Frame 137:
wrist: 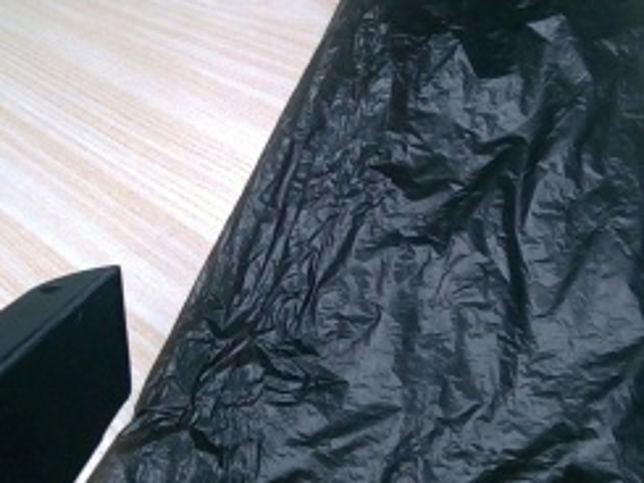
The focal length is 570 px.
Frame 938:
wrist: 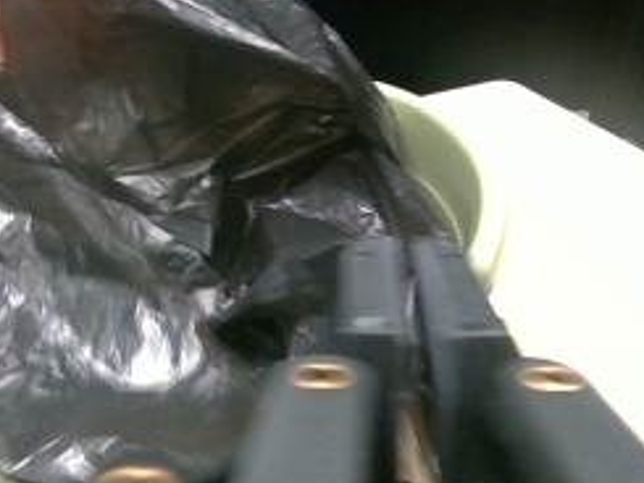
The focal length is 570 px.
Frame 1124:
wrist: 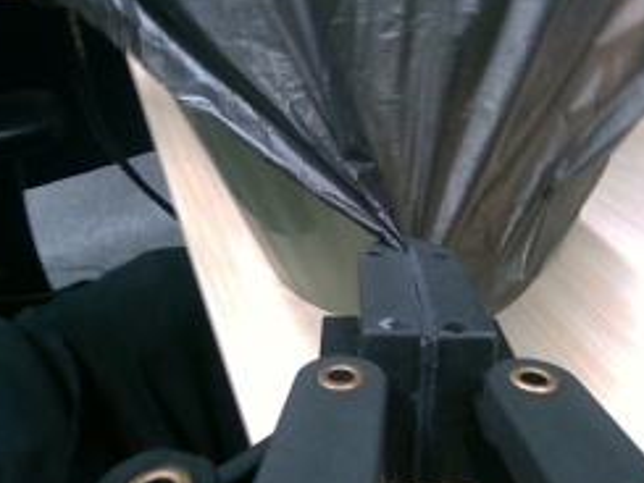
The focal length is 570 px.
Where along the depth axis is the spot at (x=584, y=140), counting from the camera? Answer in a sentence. The camera sees the spot at (x=584, y=140) at a depth of 0.149 meters.
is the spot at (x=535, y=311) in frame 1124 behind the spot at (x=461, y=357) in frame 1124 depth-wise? yes
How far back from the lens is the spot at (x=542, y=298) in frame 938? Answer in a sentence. The depth at the spot at (x=542, y=298) in frame 938 is 0.413 meters.
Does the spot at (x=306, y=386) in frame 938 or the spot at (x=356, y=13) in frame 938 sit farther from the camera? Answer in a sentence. Between the spot at (x=306, y=386) in frame 938 and the spot at (x=356, y=13) in frame 938, the more distant from the lens is the spot at (x=356, y=13) in frame 938.
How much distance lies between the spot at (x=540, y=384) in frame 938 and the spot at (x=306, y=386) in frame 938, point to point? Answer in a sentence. The vector from the spot at (x=540, y=384) in frame 938 to the spot at (x=306, y=386) in frame 938 has a length of 0.029 meters.
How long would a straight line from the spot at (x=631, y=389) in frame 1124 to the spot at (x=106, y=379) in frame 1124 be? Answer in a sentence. The spot at (x=106, y=379) in frame 1124 lies at a distance from the spot at (x=631, y=389) in frame 1124 of about 0.284 meters.
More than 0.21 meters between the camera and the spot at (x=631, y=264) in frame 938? yes
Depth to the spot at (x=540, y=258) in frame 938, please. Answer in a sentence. The photo places the spot at (x=540, y=258) in frame 938 at a depth of 0.449 meters.
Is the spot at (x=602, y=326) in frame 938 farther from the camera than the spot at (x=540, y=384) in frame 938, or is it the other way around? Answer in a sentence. Of the spot at (x=602, y=326) in frame 938 and the spot at (x=540, y=384) in frame 938, the more remote from the camera is the spot at (x=602, y=326) in frame 938.
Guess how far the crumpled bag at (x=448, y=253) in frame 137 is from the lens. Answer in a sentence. The z-distance from the camera to the crumpled bag at (x=448, y=253) in frame 137 is 0.146 meters.
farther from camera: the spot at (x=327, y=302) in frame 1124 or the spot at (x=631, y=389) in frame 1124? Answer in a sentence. Between the spot at (x=631, y=389) in frame 1124 and the spot at (x=327, y=302) in frame 1124, the one that lies farther from the camera is the spot at (x=327, y=302) in frame 1124.
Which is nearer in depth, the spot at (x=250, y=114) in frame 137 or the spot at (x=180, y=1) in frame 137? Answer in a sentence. Between the spot at (x=250, y=114) in frame 137 and the spot at (x=180, y=1) in frame 137, the one closer to the camera is the spot at (x=250, y=114) in frame 137.
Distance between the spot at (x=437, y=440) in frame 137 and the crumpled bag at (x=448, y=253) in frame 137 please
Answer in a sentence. Taking depth into account, the spot at (x=437, y=440) in frame 137 and the crumpled bag at (x=448, y=253) in frame 137 are 0.049 meters apart.
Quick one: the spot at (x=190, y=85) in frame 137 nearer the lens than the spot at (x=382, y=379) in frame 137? no
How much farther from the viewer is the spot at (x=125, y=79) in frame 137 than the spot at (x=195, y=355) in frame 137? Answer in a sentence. The distance from the camera to the spot at (x=125, y=79) in frame 137 exceeds that to the spot at (x=195, y=355) in frame 137 by 0.070 meters.
